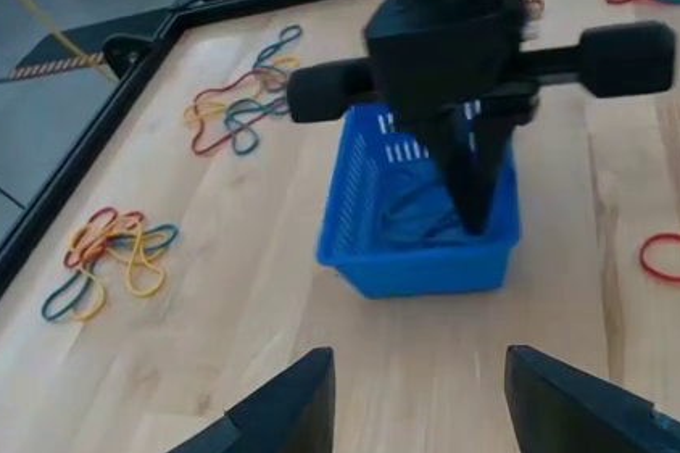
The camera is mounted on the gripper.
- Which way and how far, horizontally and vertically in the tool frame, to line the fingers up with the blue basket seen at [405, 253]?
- 0.9cm to the right, 2.5cm down.
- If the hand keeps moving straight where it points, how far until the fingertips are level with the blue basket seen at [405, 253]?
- 17.4cm.
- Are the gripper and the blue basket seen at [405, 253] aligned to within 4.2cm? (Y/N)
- Y.
